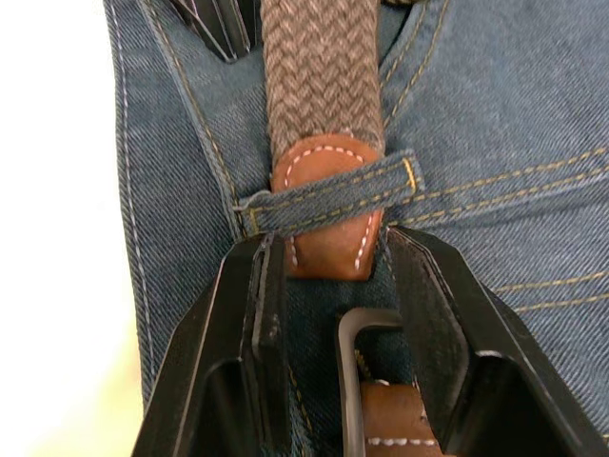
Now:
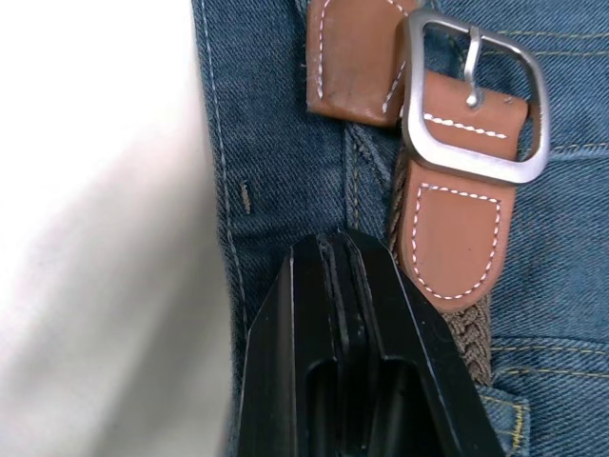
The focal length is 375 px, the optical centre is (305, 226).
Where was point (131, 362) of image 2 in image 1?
out of view
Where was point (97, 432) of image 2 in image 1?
out of view
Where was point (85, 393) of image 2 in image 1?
out of view
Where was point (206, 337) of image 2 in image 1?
out of view
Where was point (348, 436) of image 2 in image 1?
on the gripper
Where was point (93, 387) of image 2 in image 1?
out of view
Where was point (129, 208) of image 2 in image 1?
out of view
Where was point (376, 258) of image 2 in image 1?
on the gripper
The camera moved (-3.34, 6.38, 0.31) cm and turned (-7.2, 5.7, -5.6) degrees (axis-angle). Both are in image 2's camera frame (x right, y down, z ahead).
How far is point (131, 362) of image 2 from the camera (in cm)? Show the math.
In image 1: out of view, so can't triangulate
Estimated depth ≈ 10.0 cm
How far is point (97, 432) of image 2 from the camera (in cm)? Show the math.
In image 1: out of view, so can't triangulate
Estimated depth ≈ 9.7 cm
